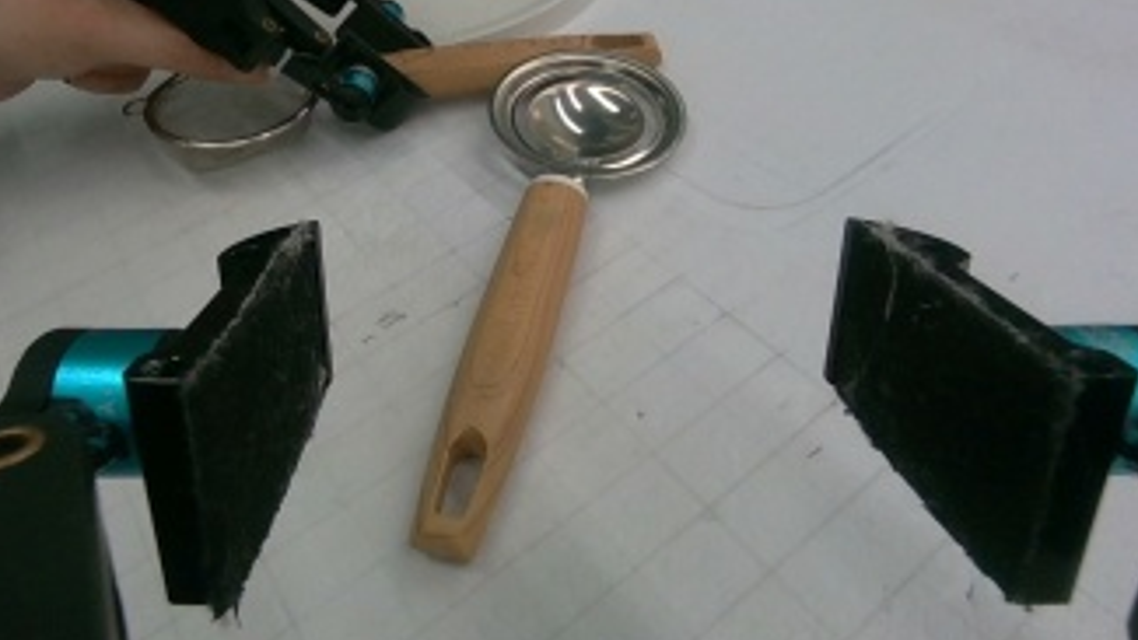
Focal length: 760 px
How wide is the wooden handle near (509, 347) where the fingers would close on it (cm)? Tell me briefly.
Maybe 2.0 cm.
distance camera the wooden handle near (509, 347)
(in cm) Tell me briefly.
About 20.1 cm from the camera.
